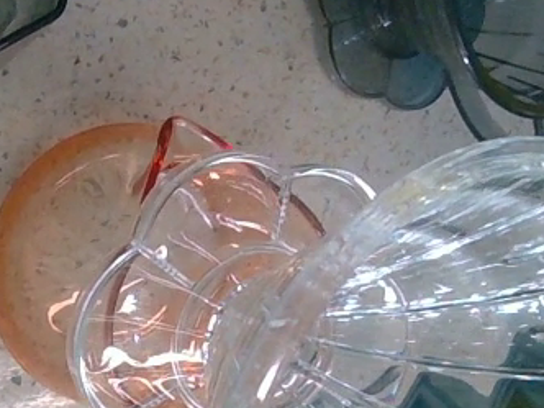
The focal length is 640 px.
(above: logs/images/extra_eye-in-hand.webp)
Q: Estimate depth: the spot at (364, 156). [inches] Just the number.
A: 12.1
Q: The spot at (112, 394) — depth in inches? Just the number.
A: 7.0
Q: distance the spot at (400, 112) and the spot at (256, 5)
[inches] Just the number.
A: 3.6
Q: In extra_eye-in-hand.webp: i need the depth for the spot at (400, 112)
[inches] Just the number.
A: 12.5
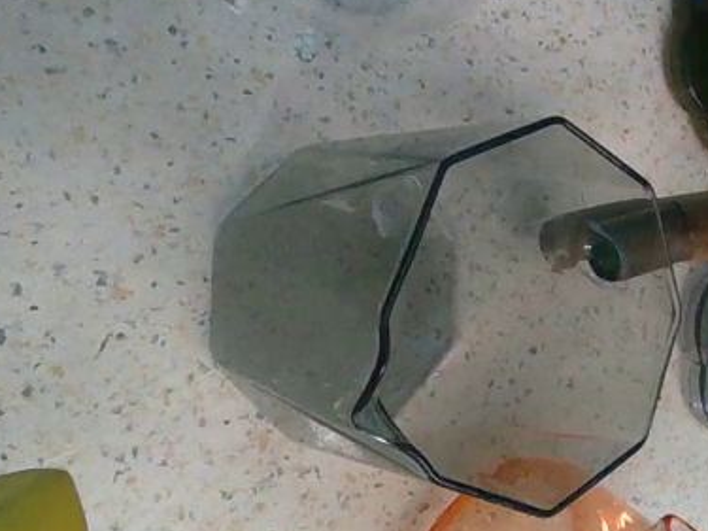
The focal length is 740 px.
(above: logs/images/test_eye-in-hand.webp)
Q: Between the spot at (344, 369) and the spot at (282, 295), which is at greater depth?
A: spot at (282, 295)
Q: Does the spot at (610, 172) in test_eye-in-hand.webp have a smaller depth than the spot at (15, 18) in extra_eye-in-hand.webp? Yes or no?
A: yes
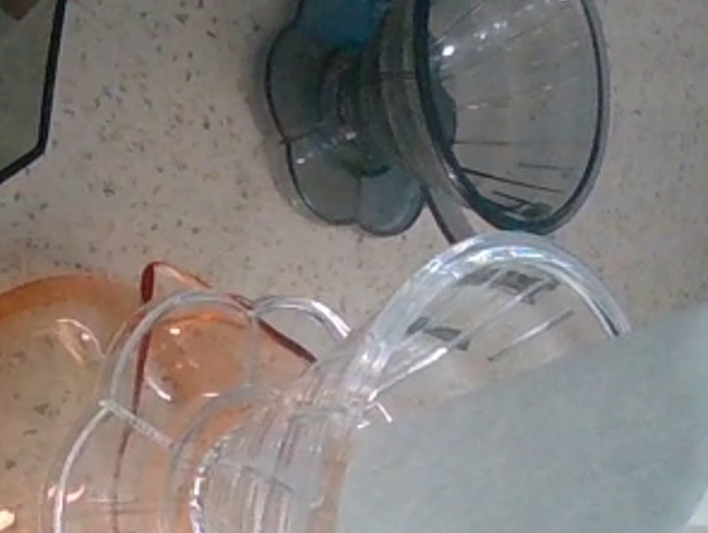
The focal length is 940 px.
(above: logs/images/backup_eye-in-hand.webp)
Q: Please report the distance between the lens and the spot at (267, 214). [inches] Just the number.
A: 13.3
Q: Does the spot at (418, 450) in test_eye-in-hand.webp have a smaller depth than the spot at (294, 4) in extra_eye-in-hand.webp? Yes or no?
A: yes
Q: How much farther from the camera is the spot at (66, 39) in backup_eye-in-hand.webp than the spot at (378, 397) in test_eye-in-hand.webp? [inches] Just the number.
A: 5.9
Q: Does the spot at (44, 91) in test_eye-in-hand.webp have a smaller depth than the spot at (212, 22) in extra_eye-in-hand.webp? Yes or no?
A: yes
